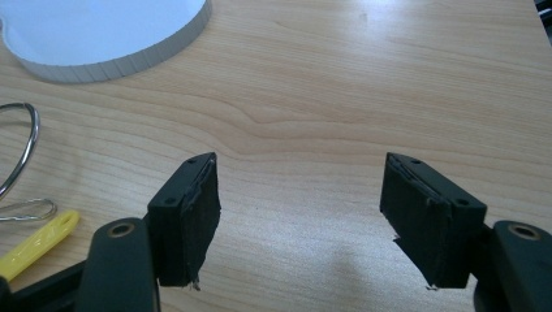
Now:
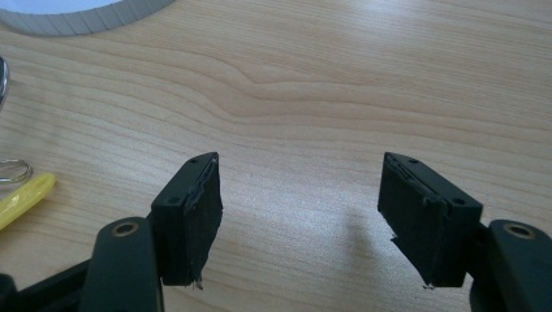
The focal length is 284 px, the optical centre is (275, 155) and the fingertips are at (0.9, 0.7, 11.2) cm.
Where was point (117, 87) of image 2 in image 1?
[133, 129]
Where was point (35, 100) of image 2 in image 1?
[58, 142]
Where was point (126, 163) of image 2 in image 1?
[143, 199]
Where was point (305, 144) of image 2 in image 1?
[304, 179]
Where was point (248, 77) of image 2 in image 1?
[250, 117]
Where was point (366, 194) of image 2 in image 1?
[361, 223]
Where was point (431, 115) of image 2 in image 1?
[416, 148]
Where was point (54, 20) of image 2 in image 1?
[76, 70]
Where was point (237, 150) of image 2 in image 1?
[243, 185]
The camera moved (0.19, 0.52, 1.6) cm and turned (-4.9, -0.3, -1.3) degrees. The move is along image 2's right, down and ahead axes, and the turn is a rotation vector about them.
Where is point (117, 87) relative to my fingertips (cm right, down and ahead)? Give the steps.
Same point in image 1: (133, 129)
Lens distortion: small
Without the rotation = (133, 129) rotated by (4.9, 0.3, 1.3) degrees = (134, 101)
Disparity in x = 134 - 117 = 17 px
Pixels from centre = 134 - 275 = -141 px
Depth = (focal length · move right - pixels from centre · move ahead) / disparity = (284 · 0.19 - (-141) · 1.6) / 17 = (53.96 - (-225.6)) / 17 = 279.56 / 17 = 16.4 cm
Right of the camera = (x - centre x) · depth / focal length = (117 - 275) · 16.4 / 284 = -9.1 cm
Down from the camera = (y - centre y) · depth / focal length = (87 - 155) · 16.4 / 284 = -3.9 cm
From the fingertips = (right, down, depth) - fingertips = (-9.1, -3.9, 16.4) - (0.9, 0.7, 11.2) = (-10.0, -4.6, 5.2) cm
Would the fingertips close on that exact spot? no
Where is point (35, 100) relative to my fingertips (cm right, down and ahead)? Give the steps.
Same point in image 1: (58, 142)
Lens distortion: small
Without the rotation = (58, 142) rotated by (4.9, 0.3, 1.3) degrees = (59, 113)
Disparity in x = 59 - 35 = 24 px
Pixels from centre = 59 - 275 = -216 px
Depth = (focal length · move right - pixels from centre · move ahead) / disparity = (284 · 0.19 - (-216) · 1.6) / 24 = (53.96 - (-345.6)) / 24 = 399.56 / 24 = 16.6 cm
Right of the camera ≈ -14.2 cm
Down from the camera ≈ -3.3 cm
From the fingertips = (right, down, depth) - fingertips = (-14.2, -3.3, 16.6) - (0.9, 0.7, 11.2) = (-15.1, -4.0, 5.4) cm
Would the fingertips close on that exact spot? no
